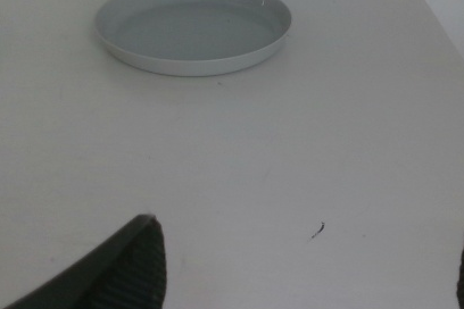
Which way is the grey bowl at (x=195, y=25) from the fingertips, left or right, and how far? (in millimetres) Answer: left 105 millimetres
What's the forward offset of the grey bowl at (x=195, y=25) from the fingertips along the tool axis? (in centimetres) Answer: 42.6 centimetres
